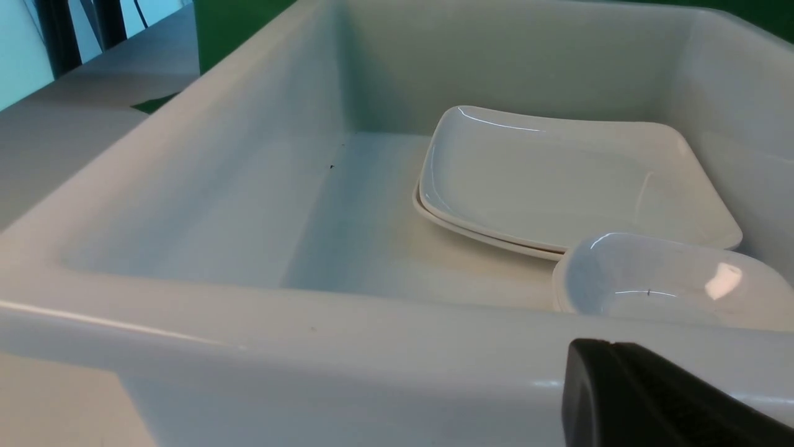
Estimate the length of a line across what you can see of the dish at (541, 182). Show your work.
Actual size ~ 23.6 cm
Edge pixels: (422, 170), (719, 197)
Apparent size = sqrt((719 - 422)**2 + (197 - 170)**2) = 298 px
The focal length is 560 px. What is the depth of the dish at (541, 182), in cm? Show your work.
Depth = focal length * actual size / apparent size = 560 * 23.6 / 298 = 44.3 cm
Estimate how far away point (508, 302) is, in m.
0.369
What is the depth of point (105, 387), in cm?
29.9
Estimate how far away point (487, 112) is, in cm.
57.0
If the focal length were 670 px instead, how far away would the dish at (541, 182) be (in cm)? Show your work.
Depth = focal length * actual size / apparent size = 670 * 23.6 / 298 = 53.1 cm
